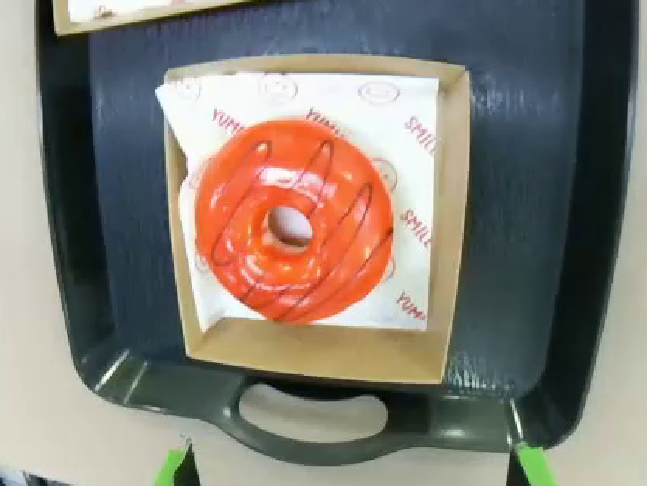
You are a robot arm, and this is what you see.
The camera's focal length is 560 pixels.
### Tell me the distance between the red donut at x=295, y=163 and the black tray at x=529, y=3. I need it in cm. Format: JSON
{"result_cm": 13.2}

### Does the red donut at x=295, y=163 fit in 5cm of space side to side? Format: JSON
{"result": false}

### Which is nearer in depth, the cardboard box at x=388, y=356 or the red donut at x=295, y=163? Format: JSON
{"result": "red donut"}

